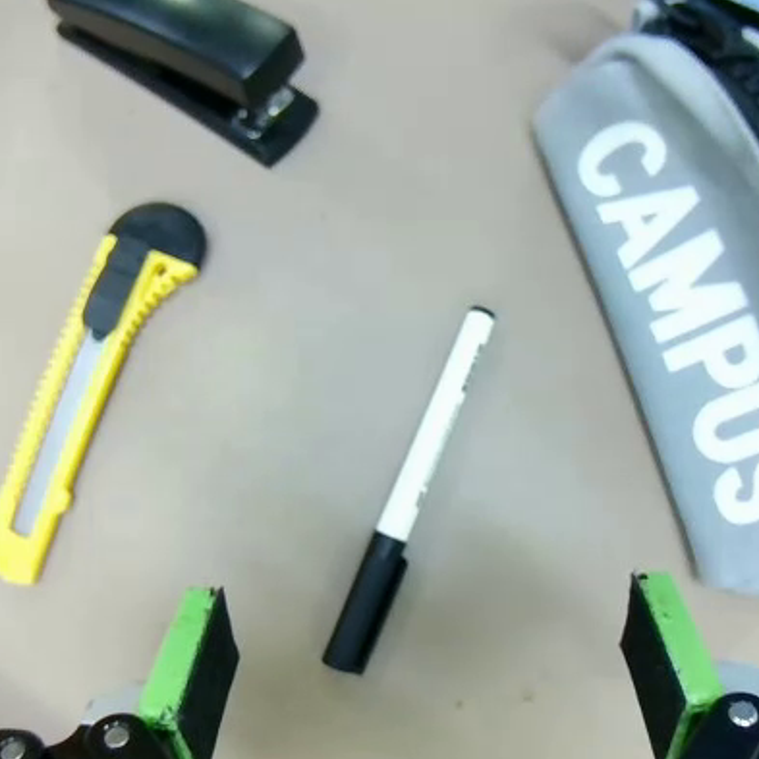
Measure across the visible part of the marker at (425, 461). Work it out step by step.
Real size ≈ 13.7 cm
Endpoints: (341, 669), (487, 310)
Size in the image = √((487 − 341)² + (669 − 310)²) = 388 px
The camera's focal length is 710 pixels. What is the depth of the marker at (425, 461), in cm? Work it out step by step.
Depth = focal length × real size ÷ size in the image = 710 × 13.7 ÷ 388 = 25.1 cm
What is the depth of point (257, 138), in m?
0.244
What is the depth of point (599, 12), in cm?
27.8
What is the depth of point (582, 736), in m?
0.248
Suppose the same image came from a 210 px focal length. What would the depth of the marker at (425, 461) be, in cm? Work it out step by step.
Depth = focal length × real size ÷ size in the image = 210 × 13.7 ÷ 388 = 7.4 cm
